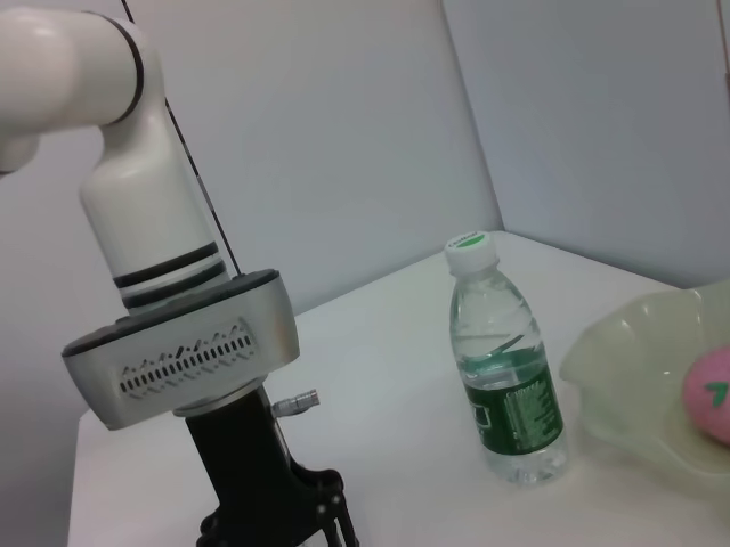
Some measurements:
Q1. Hey, which is nearer the camera, the bottle @ (x=505, y=386) or the point at (x=537, y=283)? Format: JSON
A1. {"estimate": "bottle @ (x=505, y=386)"}

Q2. depth of the point at (x=521, y=25)
(Unit: centimetres) Format: JSON
A2. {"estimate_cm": 74.7}

Q3. Distance of the point at (x=559, y=42) from the lens, in centimetres? Format: JSON
A3. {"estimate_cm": 70.4}

Q4. Which has the larger depth value, the point at (x=155, y=515) or the point at (x=465, y=114)? Format: JSON
A4. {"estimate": "point at (x=465, y=114)"}

Q5. Nearer to camera: the point at (x=386, y=366), or the point at (x=178, y=393)? Format: JSON
A5. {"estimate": "point at (x=178, y=393)"}

